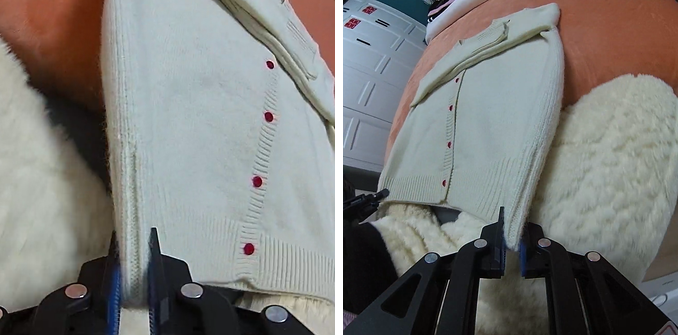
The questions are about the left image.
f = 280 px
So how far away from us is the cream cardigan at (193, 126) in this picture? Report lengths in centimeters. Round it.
25 cm.

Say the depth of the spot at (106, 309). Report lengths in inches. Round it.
3 in.

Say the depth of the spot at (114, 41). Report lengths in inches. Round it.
6 in.

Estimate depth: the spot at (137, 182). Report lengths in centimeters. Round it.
12 cm.

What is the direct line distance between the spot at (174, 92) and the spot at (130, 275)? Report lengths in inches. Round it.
7 in.

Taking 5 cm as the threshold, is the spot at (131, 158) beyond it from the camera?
Yes.

